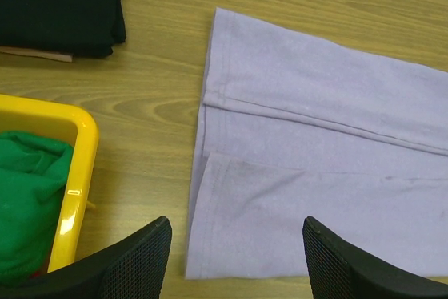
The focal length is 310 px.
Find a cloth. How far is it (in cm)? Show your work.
Location: (30, 165)
Endpoints: (31, 135), (31, 274)
Size in the image = 274 - 135 = 139 px
True size ≈ 10.0 cm
Distance = focal length * true size / size in the image = 310 * 10.0 / 139 = 22.3 cm
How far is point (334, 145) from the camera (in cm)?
32.8
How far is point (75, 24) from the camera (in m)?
0.26
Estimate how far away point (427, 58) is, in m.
0.39
